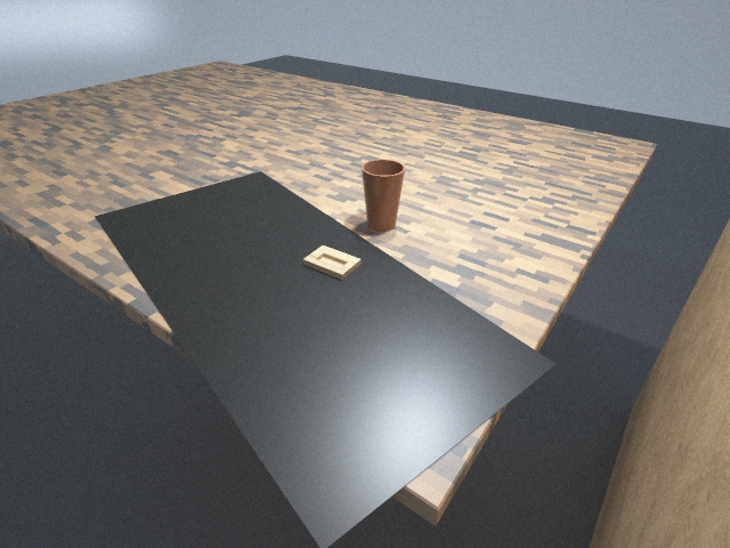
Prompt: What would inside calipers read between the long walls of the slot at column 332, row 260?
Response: 0.8 inches

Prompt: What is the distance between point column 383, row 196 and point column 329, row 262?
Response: 5.4 inches

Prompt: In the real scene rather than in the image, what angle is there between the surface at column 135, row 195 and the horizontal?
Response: 0°

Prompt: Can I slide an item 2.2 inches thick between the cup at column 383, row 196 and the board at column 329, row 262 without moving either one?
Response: yes

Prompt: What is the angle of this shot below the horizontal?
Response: 35°

